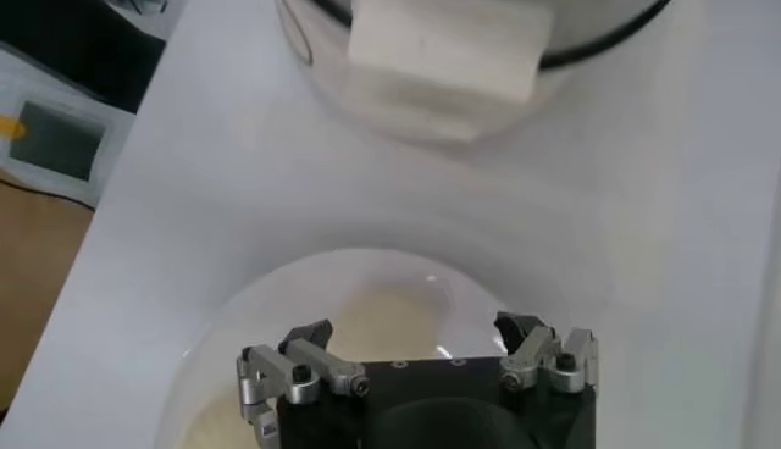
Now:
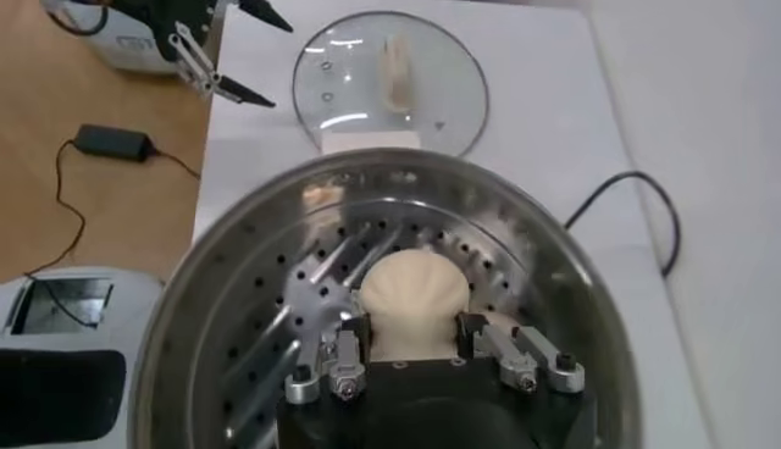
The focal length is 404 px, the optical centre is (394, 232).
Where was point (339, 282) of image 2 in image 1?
out of view
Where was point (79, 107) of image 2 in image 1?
out of view
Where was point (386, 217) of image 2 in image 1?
out of view
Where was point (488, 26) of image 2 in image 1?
out of view
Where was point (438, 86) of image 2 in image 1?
out of view
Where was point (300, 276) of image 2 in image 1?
out of view
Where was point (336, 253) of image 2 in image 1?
out of view
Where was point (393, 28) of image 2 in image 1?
out of view
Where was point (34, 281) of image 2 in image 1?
out of view
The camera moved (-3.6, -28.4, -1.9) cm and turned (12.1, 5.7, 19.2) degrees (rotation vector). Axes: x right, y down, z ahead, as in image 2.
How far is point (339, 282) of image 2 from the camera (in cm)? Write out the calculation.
Same point in image 1: out of view, so can't triangulate
Depth by eye ≈ 32.8 cm
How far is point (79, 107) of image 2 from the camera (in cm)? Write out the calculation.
Same point in image 1: out of view, so can't triangulate
Depth by eye ≈ 138.5 cm
